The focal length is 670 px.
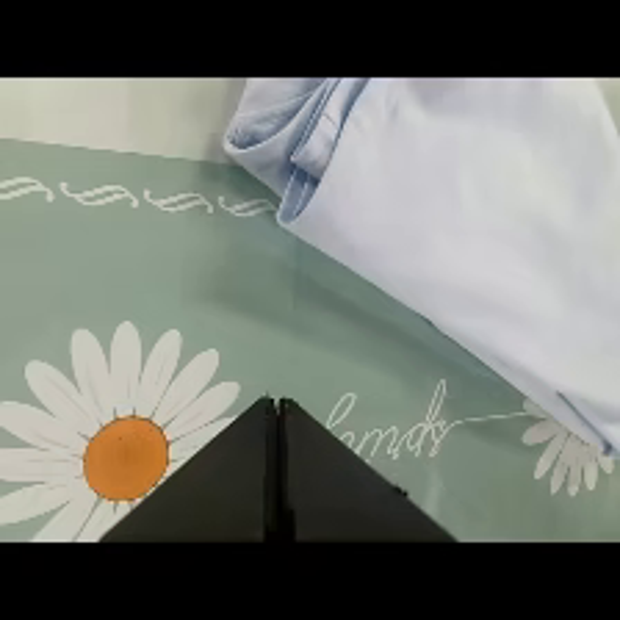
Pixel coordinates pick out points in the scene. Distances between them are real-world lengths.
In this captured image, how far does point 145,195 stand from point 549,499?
33.4 centimetres

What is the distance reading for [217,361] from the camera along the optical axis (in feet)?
1.013

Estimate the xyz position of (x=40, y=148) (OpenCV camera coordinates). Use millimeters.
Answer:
(-98, -68, 261)

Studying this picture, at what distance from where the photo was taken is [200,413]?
307 mm

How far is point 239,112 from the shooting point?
0.988ft

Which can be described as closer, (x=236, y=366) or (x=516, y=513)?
(x=236, y=366)

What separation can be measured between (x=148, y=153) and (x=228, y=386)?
111mm

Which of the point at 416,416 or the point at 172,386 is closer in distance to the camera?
the point at 172,386

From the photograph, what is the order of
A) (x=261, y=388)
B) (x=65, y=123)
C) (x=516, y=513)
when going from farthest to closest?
(x=516, y=513) → (x=261, y=388) → (x=65, y=123)

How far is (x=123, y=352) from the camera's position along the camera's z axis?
286 millimetres

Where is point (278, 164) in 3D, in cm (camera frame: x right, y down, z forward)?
(-0.5, -7.0, 29.6)

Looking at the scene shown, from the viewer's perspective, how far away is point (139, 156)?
0.922 ft

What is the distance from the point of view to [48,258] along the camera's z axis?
0.266 metres

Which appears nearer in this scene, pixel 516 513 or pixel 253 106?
pixel 253 106

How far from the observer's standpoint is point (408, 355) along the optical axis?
368mm

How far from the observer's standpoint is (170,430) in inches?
11.81

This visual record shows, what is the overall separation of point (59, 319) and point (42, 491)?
0.235 ft

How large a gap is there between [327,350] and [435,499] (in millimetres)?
123

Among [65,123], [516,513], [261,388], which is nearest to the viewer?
[65,123]

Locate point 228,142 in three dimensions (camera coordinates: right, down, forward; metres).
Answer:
(-0.027, -0.080, 0.298)

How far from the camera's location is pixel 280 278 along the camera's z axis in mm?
322

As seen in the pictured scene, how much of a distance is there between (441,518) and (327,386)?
0.122 meters
